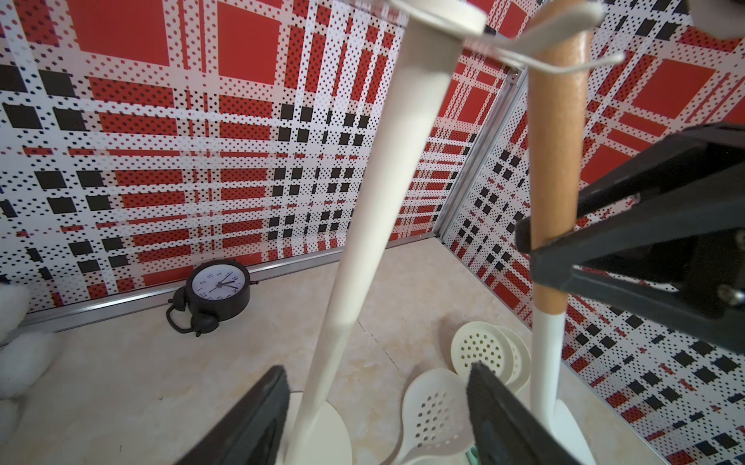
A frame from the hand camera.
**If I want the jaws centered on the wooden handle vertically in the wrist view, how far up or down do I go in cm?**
4.8 cm up

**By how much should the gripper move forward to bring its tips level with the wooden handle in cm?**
approx. 4.0 cm

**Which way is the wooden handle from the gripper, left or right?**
right

